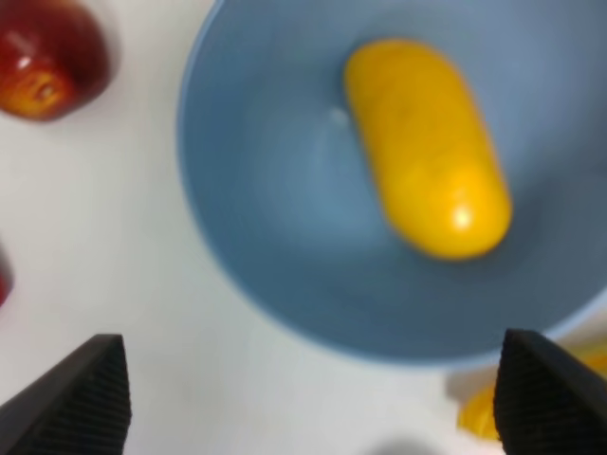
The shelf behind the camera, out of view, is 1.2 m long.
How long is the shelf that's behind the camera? The shelf is 1.2 m long.
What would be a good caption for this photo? A splash of yellow-orange rests in a blue bowl.
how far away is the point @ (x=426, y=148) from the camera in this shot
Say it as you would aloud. Twenty-four centimetres.
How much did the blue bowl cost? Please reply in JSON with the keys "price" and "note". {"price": null, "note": "The photo can't show what the bowl cost."}
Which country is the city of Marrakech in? Marrakech is in Morocco.
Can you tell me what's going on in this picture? A blurry close-up looks down on a blue bowl holding a rounded yellow-orange object, with shiny red and yellow items around it on a pale surface and dark gripper tips at the lower corners.
